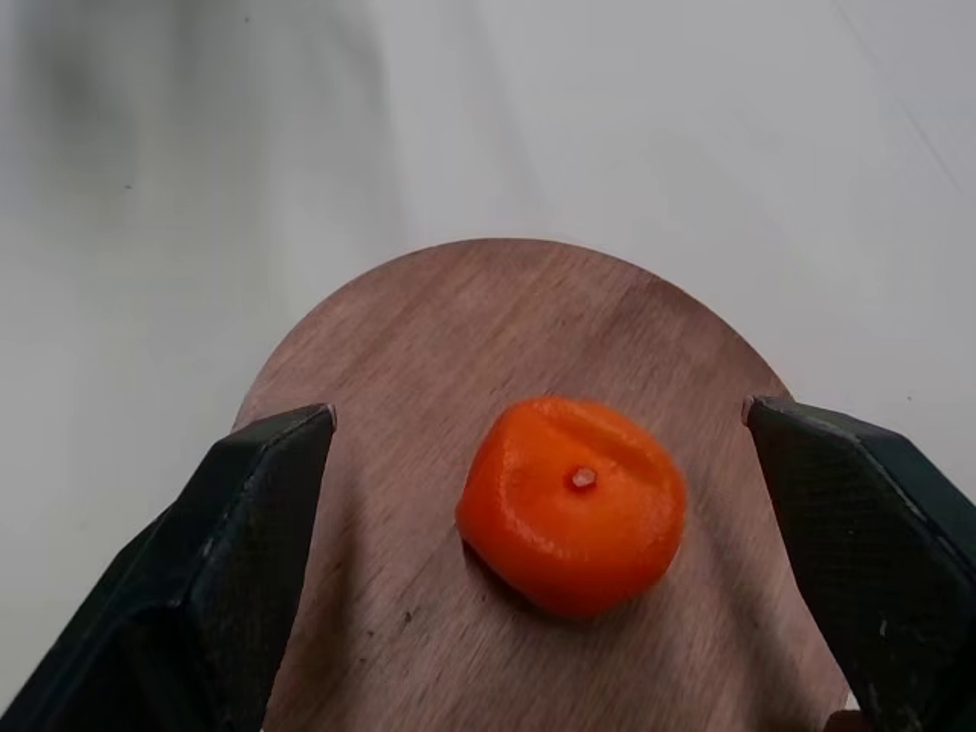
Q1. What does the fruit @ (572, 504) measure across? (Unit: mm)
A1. 38

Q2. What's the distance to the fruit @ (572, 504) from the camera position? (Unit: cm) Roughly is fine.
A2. 10

